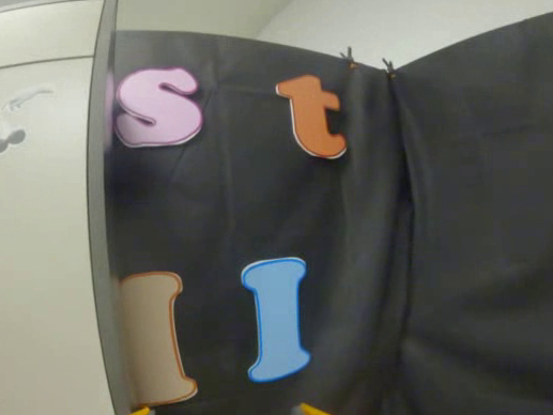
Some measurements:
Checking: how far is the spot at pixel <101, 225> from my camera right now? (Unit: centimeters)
approx. 27.6 cm
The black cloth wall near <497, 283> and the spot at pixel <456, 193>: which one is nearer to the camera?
the black cloth wall near <497, 283>
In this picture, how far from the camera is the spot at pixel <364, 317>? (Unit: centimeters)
approx. 75.5 cm
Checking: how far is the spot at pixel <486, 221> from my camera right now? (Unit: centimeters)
approx. 70.4 cm
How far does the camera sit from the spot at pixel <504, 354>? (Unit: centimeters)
approx. 58.1 cm
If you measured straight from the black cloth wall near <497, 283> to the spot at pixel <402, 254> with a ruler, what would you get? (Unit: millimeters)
approx. 267 mm
